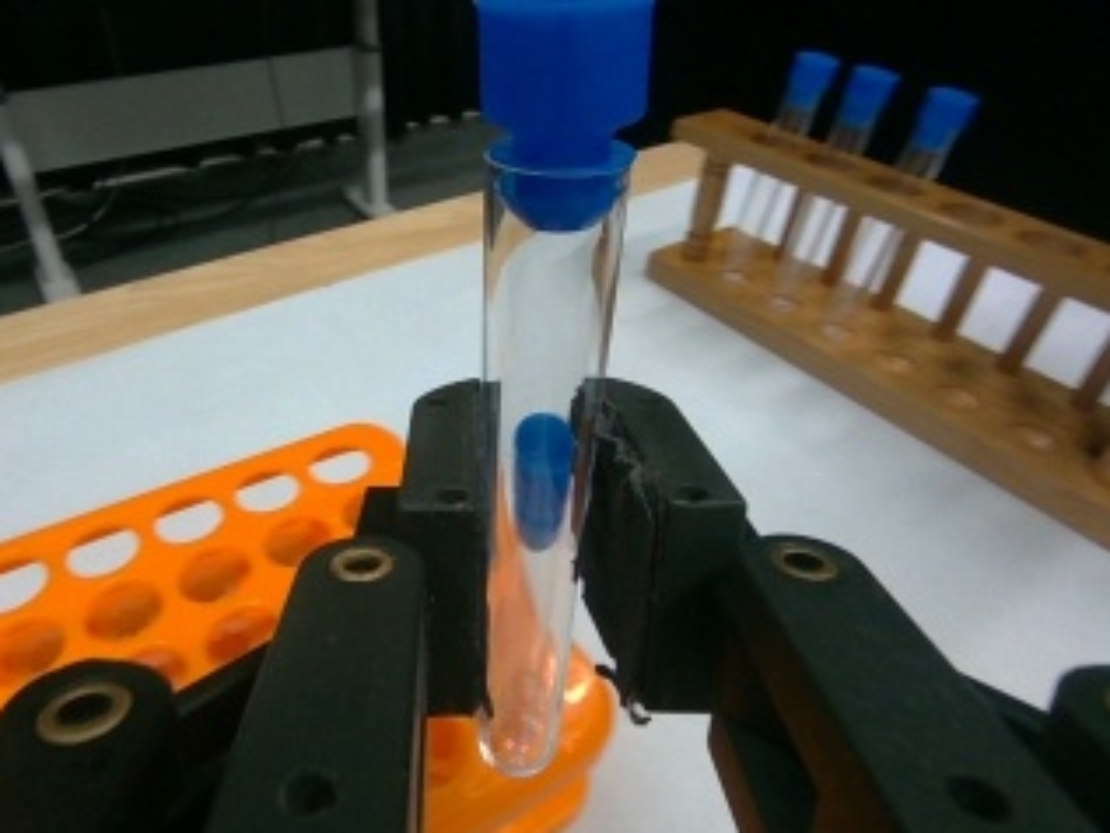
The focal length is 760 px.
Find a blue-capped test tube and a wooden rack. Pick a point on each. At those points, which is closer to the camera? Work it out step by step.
Blue-capped test tube: at (565, 50), depth ≈ 5.5 cm
Wooden rack: at (1097, 463), depth ≈ 27.7 cm
Compare the depths: 5.5 < 27.7
Closer to the camera: blue-capped test tube
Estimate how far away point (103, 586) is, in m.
0.19
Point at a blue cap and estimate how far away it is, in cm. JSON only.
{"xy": [947, 110], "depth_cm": 28.3}
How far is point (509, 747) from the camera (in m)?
0.10
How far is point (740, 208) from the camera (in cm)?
49.7
